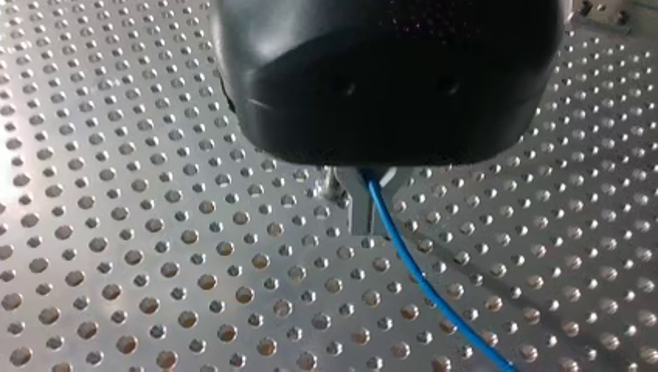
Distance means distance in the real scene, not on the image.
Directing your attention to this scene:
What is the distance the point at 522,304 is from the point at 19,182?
0.279 meters

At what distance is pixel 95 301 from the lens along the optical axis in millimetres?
227

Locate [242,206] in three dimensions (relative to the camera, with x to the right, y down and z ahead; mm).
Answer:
(-51, 3, 262)

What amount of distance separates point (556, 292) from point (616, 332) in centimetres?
3.4

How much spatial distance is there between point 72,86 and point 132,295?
6.07 inches

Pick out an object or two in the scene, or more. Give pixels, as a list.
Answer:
- blue cable (424, 282)

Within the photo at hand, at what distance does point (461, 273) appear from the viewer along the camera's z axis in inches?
9.90

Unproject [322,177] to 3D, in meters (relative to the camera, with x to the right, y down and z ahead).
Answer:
(-0.007, -0.014, 0.278)

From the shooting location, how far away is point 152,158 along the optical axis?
277 mm

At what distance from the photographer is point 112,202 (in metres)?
0.257

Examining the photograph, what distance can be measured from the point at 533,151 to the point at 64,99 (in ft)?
0.970

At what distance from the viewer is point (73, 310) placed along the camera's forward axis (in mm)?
223

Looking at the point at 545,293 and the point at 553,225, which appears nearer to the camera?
the point at 545,293

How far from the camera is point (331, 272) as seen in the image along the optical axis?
245 millimetres

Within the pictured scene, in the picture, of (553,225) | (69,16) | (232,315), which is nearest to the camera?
(232,315)

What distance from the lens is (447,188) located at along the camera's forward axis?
281mm

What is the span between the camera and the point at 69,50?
12.61 inches

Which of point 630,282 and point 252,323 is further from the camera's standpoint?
point 630,282
